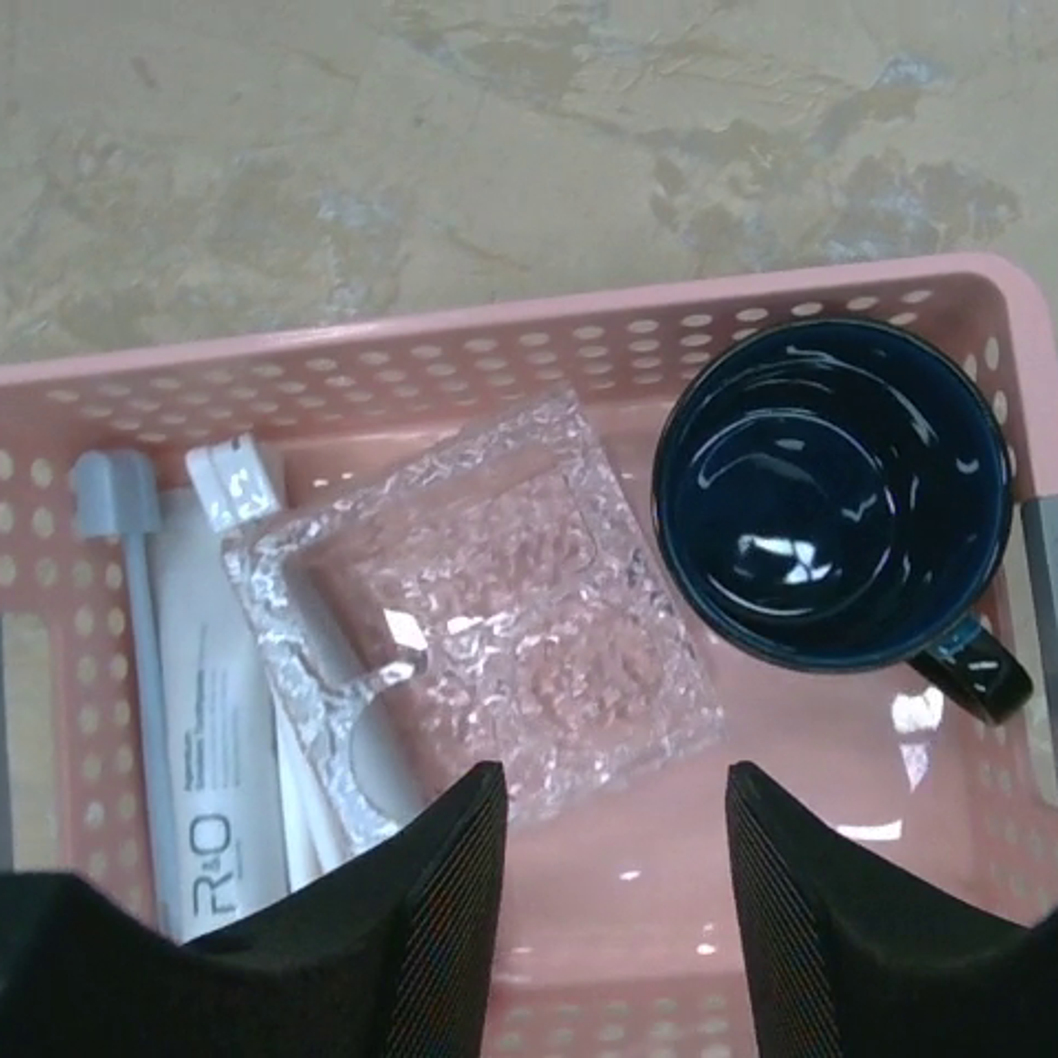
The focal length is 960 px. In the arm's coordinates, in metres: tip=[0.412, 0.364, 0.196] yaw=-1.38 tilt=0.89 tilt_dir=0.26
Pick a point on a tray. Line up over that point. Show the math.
Tray: pixel (618, 935)
Going straight down, the gripper lands at: (647, 741)
Offset right in the image ≈ -0.014 m
Offset up in the image ≈ -0.068 m
Image right, in the arm's axes = (cos(yaw), sin(yaw)) = (cos(-1.38), sin(-1.38)) = (0.190, -0.982)
Image up, in the arm's axes = (-sin(yaw), cos(yaw)) = (0.982, 0.190)
Move = offset right · image right + offset up · image up = -0.014 · (0.190, -0.982) + (-0.068) · (0.982, 0.190) = (-0.069, 0.001) m
New position = tip + move = (0.412, 0.364) + (-0.069, 0.001) = (0.343, 0.365) m
Distance to move = √((-0.069)² + 0.001²) = 0.069 m
Lined up before moving (within 0.02 m)? 0.069 ≥ 0.02, so no
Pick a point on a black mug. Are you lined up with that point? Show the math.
Black mug: pixel (832, 463)
Going straight down, the gripper lands at: (647, 741)
Offset right in the image ≈ 0.053 m
Offset up in the image ≈ 0.077 m
Image right, in the arm's axes = (cos(yaw), sin(yaw)) = (cos(-1.38), sin(-1.38)) = (0.190, -0.982)
Image up, in the arm's axes = (-sin(yaw), cos(yaw)) = (0.982, 0.190)
Move = offset right · image right + offset up · image up = 0.053 · (0.190, -0.982) + 0.077 · (0.982, 0.190) = (0.086, -0.037) m
New position = tip + move = (0.412, 0.364) + (0.086, -0.037) = (0.498, 0.327) m
Distance to move = √(0.086² + (-0.037)²) = 0.094 m
Lined up (within 0.02 m)? 0.094 ≥ 0.02, so no
